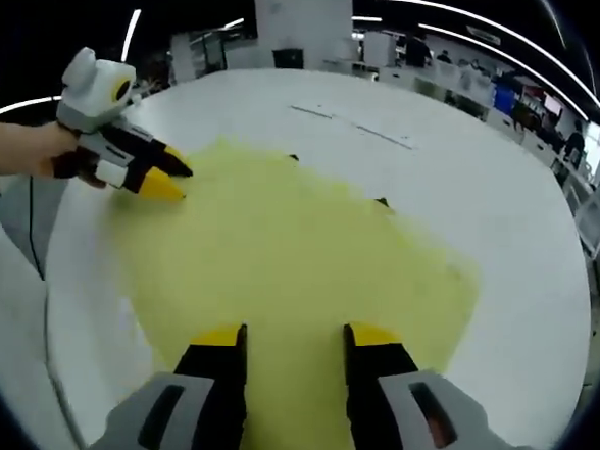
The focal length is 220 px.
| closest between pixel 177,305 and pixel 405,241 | pixel 177,305 |
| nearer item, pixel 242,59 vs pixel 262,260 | pixel 262,260 |
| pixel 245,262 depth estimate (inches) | 6.0 |
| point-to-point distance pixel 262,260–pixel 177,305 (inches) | 2.8 |
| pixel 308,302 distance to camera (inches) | 5.1 |
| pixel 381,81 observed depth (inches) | 69.9 |
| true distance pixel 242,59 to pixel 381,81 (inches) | 56.1 |
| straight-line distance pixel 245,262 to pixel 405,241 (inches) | 5.0 |
